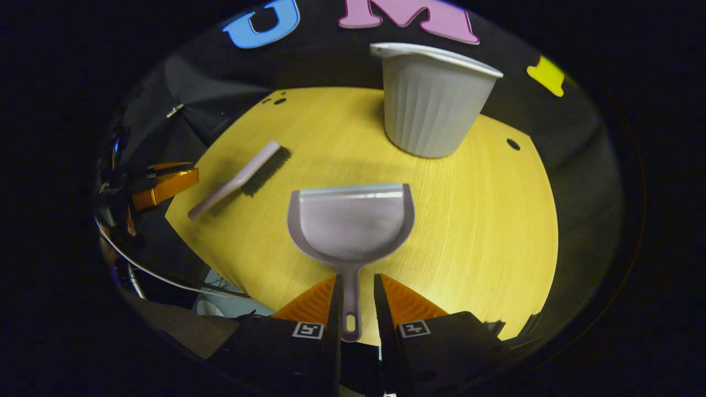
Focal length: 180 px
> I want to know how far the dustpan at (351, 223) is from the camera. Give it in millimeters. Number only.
269
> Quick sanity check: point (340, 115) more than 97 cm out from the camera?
no
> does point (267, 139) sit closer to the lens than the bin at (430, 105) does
no
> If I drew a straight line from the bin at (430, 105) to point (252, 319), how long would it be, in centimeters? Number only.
32.3
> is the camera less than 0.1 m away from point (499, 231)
no
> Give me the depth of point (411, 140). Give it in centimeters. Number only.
29.8
